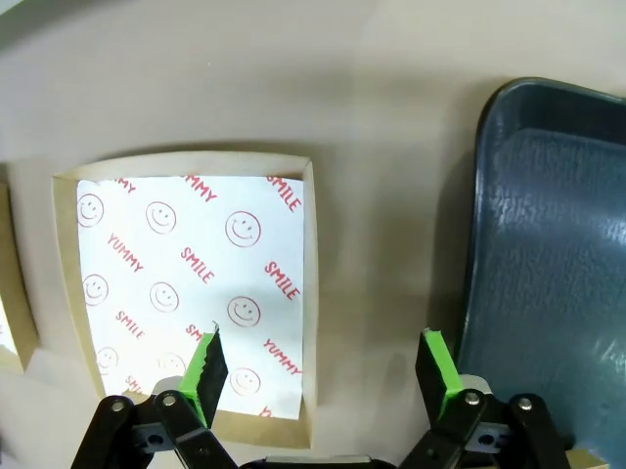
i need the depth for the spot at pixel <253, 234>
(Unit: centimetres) It's 16.7 cm away.
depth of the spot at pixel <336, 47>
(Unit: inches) Roughly 5.6 in.
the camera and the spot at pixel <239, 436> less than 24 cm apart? Yes
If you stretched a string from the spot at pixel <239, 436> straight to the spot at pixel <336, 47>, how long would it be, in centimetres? Close to 20.5 cm.
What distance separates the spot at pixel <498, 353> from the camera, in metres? Somewhere near 0.165 m.
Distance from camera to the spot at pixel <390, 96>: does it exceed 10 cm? Yes
